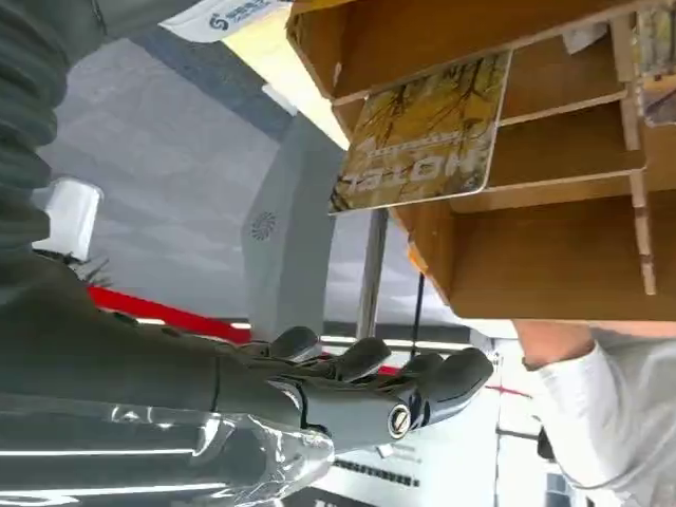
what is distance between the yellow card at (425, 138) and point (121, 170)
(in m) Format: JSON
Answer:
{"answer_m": 2.644}
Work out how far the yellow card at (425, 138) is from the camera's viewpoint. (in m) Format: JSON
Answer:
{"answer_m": 0.136}
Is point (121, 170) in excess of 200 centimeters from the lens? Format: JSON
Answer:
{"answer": true}
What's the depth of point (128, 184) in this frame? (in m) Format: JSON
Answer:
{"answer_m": 2.626}
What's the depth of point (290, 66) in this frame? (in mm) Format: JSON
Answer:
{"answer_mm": 285}
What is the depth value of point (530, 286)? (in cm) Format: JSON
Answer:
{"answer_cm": 22.2}
